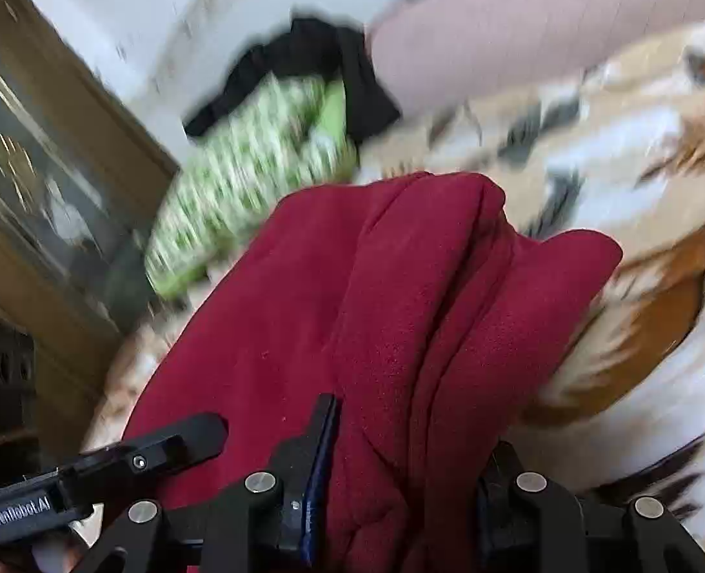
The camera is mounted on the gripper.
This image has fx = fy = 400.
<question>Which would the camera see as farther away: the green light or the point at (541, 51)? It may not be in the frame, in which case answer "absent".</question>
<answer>absent</answer>
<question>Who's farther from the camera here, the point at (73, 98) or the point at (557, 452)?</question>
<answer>the point at (73, 98)</answer>
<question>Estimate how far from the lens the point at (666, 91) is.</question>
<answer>25.3 centimeters</answer>
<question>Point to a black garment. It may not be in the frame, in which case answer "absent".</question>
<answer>(319, 54)</answer>
